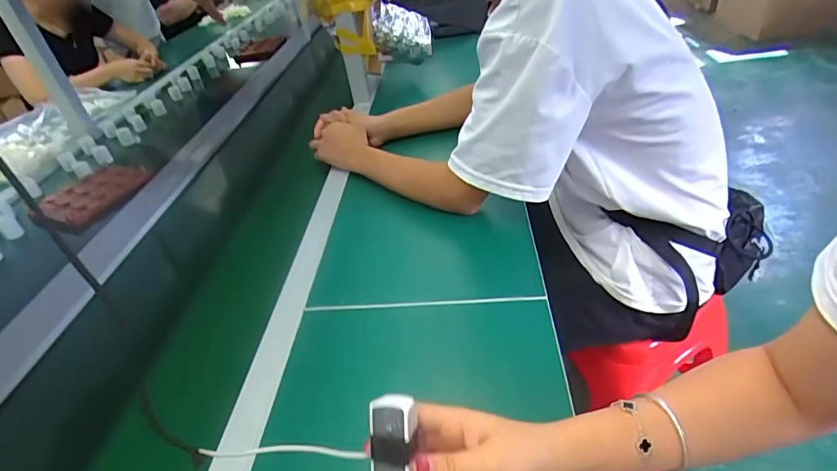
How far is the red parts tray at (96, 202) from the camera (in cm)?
94.9
